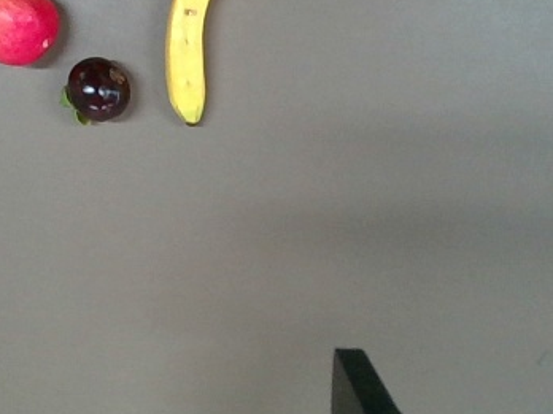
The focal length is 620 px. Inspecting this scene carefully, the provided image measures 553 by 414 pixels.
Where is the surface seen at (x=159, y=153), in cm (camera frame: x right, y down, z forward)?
(-11.8, -5.4, 61.0)

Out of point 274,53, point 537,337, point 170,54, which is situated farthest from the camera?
point 537,337

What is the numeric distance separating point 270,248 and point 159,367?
178 millimetres

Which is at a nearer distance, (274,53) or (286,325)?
(274,53)

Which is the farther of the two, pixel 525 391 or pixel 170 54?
pixel 525 391

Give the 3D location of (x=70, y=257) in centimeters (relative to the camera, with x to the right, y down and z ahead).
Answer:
(-21.5, 5.4, 62.7)

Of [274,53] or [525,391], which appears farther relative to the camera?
[525,391]

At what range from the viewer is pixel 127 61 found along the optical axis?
584 mm

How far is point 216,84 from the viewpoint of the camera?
0.599 m

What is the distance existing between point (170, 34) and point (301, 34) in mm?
130

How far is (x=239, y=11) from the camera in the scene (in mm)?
584

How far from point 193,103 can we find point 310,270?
214 mm

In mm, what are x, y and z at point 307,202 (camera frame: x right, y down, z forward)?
(30, -6, 637)

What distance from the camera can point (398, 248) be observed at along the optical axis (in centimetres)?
65.9

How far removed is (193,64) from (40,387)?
390 millimetres

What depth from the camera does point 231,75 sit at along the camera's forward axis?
59.8 cm

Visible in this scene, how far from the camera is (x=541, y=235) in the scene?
670 mm

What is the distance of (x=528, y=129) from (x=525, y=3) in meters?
0.122

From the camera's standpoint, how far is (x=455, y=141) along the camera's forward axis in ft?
2.089

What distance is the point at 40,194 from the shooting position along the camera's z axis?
23.92 inches

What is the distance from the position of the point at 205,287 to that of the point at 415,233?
0.222 meters

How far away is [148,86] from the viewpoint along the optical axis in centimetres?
59.3

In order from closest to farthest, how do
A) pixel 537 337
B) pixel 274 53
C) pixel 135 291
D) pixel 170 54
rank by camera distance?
pixel 170 54, pixel 274 53, pixel 135 291, pixel 537 337
